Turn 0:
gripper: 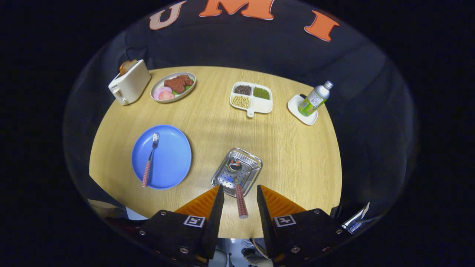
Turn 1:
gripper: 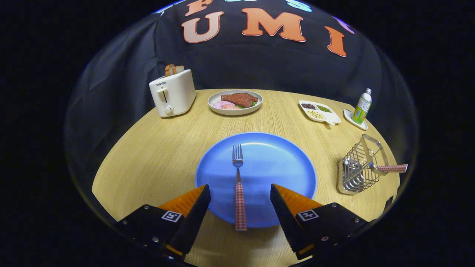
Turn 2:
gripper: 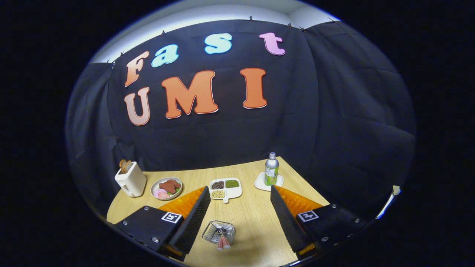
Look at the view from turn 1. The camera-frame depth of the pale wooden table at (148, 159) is 220 mm.
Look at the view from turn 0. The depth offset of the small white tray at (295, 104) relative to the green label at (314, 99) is 108 mm.
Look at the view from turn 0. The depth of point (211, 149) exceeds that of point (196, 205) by 231 mm.
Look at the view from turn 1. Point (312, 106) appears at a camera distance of 399 mm.
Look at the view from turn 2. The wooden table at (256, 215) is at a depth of 358 mm.
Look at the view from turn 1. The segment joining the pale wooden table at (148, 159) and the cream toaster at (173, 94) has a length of 237 mm.
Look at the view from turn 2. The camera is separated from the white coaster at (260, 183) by 532 mm.
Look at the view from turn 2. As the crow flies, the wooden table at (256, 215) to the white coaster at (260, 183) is 195 mm.
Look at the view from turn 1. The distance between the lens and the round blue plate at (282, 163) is 218 mm.
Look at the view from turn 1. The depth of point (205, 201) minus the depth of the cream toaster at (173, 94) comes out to -197 mm.
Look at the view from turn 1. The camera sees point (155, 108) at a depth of 460 mm.
